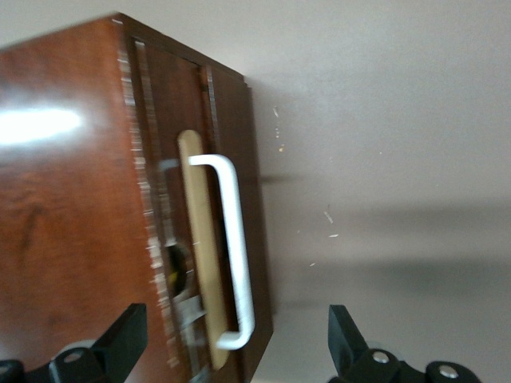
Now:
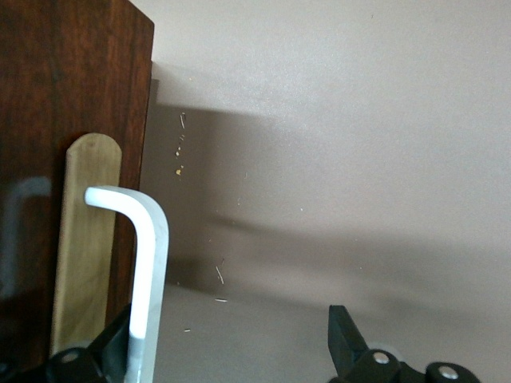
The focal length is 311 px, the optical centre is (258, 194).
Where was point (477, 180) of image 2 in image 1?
out of view
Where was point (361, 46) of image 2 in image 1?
[400, 19]
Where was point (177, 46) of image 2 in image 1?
[259, 59]
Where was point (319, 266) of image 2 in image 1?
[404, 192]
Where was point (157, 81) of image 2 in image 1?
[251, 88]
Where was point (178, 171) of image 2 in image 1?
[280, 149]
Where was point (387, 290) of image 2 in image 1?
[462, 196]
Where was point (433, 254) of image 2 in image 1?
[495, 160]
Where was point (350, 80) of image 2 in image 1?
[397, 46]
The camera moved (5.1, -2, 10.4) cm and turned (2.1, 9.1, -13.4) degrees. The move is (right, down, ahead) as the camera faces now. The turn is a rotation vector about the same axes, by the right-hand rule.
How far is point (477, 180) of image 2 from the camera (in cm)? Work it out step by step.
Match in image 1: out of view, so can't triangulate
Depth by eye ≈ 23.2 cm
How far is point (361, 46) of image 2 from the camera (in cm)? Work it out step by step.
Match in image 1: (400, 19)
Lens distortion: small
With the camera's turn undone = (400, 19) rotated by (-2.1, -9.1, 13.4) degrees = (374, 73)
Shift in y = 73 - 46 = 27 px
Pixels from centre = 73 - 194 = -121 px
Depth = (focal length * move down - pixels from centre * move ahead) / shift = (311 * (-2) - (-121) * 10.4) / 27 = (-622 - (-1258.4)) / 27 = 636.4 / 27 = 23.6 cm
